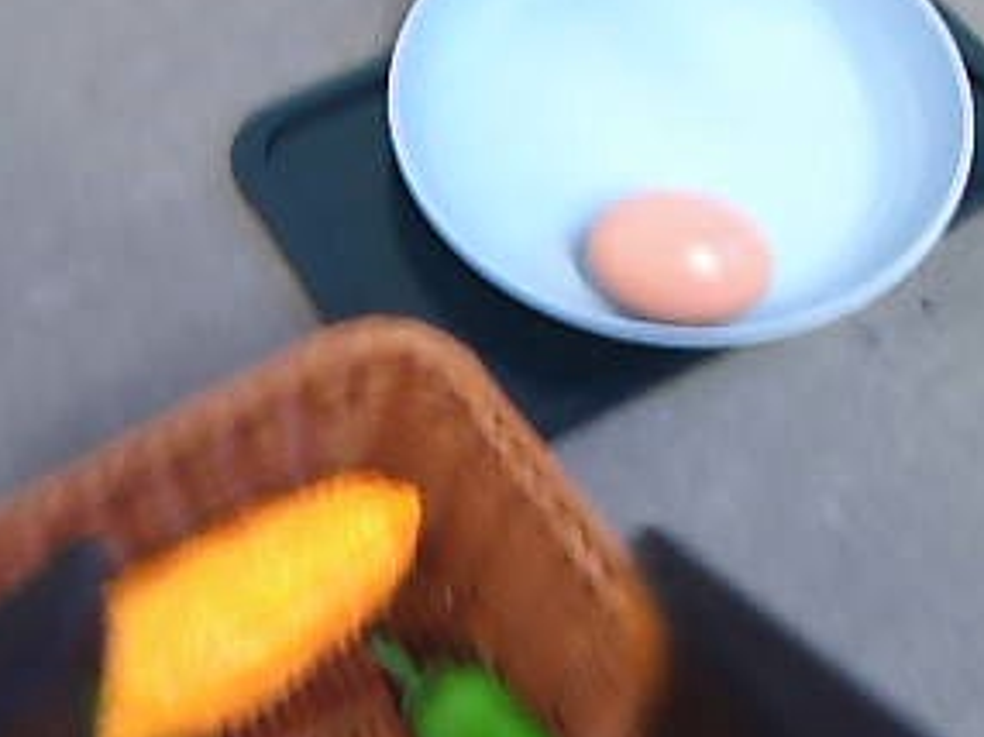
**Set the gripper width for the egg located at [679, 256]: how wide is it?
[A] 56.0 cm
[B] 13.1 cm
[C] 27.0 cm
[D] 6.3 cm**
D

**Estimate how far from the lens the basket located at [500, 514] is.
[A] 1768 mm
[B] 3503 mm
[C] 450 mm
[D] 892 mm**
C

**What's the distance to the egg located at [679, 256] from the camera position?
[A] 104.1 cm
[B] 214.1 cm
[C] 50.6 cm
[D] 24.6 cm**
C

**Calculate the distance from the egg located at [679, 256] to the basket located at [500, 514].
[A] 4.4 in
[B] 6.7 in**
A

